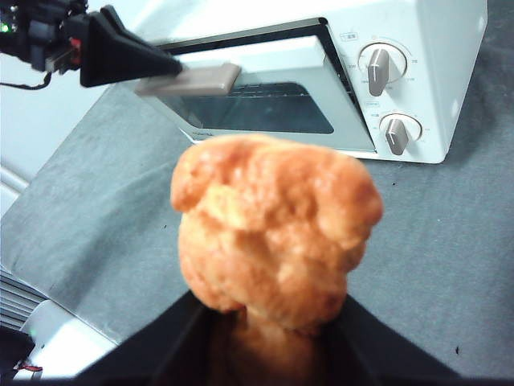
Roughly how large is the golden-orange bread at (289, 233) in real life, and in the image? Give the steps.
True size: about 4.6 cm
Edges: (171, 202), (362, 253)
Apparent size = sqrt((362 - 171)^2 + (253 - 202)^2) = 198 px
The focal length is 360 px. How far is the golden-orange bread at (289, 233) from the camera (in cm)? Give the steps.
Depth = focal length * true size / apparent size = 360 * 4.6 / 198 = 8.4 cm
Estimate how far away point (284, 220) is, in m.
0.078
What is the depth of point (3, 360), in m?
0.484
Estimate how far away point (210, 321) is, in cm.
9.8
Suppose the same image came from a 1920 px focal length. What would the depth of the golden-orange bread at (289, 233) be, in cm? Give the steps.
Depth = focal length * true size / apparent size = 1920 * 4.6 / 198 = 44.6 cm
